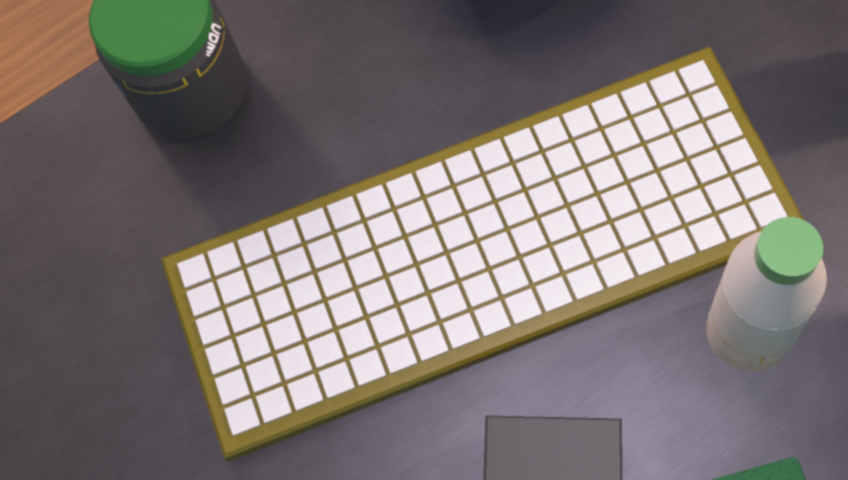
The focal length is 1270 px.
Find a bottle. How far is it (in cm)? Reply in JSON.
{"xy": [767, 295], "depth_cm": 61.6}
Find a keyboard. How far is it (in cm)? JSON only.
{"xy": [472, 251], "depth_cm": 73.7}
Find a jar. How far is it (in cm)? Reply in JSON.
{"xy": [171, 62], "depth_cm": 71.8}
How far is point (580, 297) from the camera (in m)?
0.721
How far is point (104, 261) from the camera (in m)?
0.776
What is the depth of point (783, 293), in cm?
61.2
